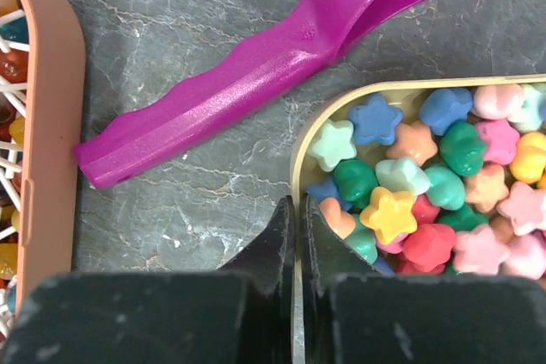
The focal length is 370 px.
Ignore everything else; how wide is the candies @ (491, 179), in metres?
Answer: Best guess: 0.020 metres.
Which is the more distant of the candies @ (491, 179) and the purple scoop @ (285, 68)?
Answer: The candies is deeper.
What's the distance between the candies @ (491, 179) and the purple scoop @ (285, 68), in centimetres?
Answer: 10.2 centimetres
